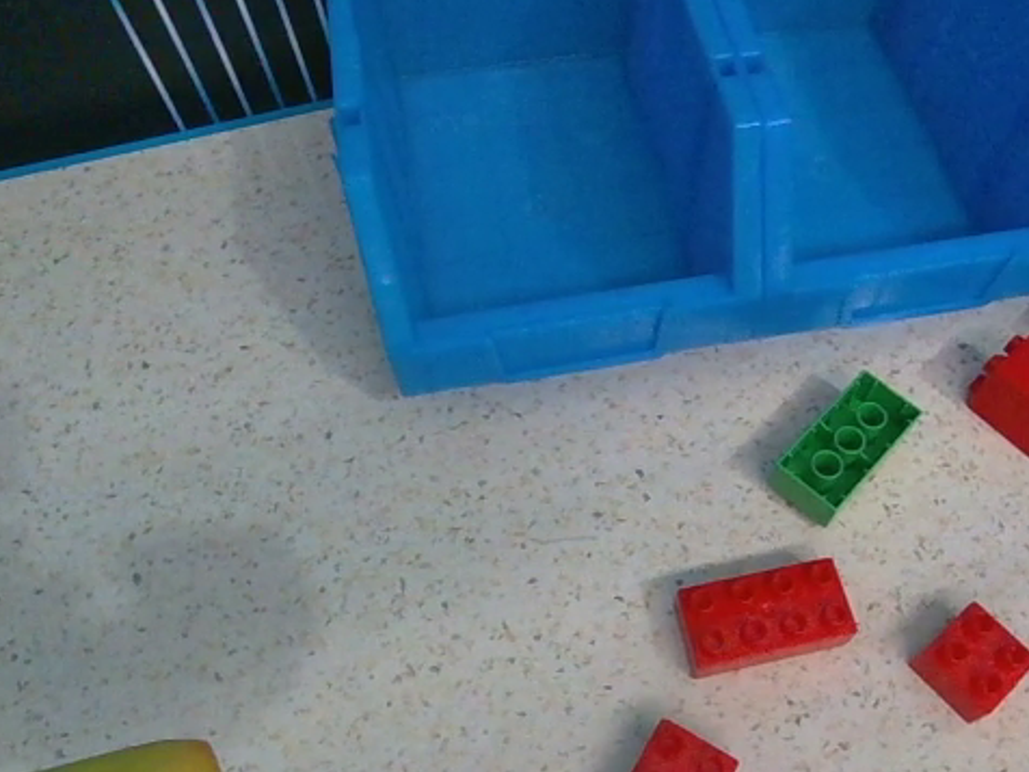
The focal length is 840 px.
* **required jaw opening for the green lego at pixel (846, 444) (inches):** 1.2
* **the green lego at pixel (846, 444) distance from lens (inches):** 14.3
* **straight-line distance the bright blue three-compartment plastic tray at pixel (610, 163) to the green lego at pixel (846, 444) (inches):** 7.9
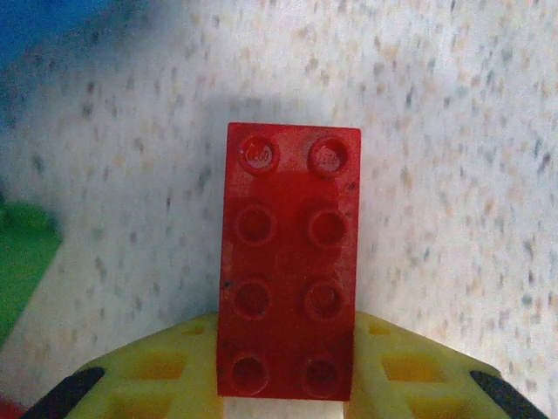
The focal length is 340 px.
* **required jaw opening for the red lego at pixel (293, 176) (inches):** 1.2
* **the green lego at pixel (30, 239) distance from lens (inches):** 3.3
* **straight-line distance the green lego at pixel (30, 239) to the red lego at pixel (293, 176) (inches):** 2.7
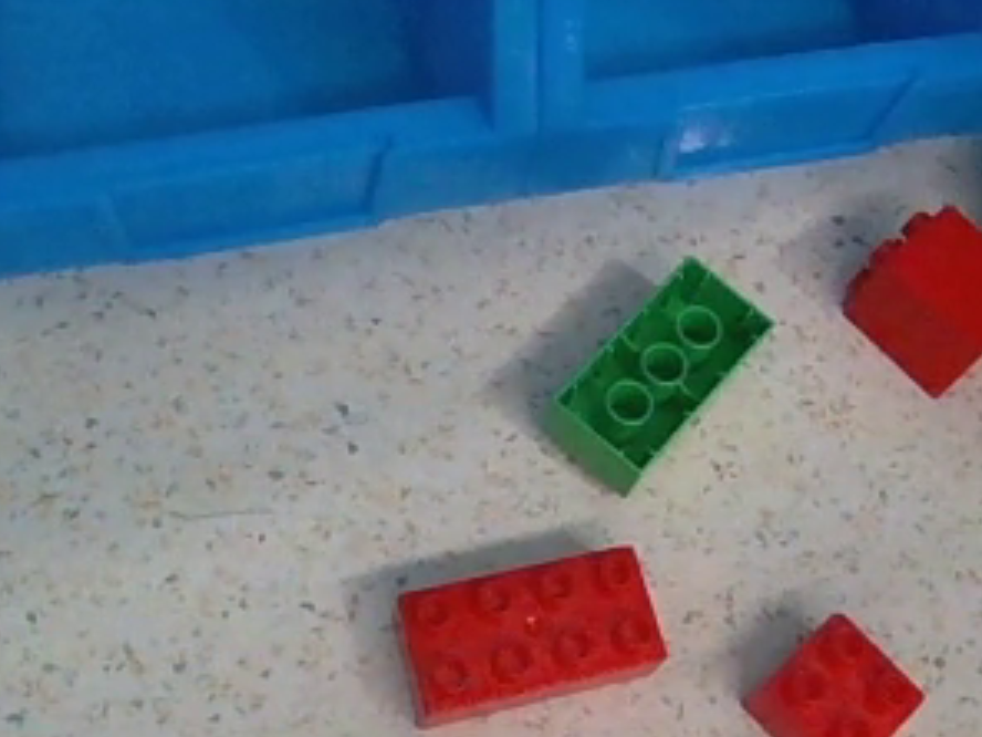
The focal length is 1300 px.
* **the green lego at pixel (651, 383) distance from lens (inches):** 13.8
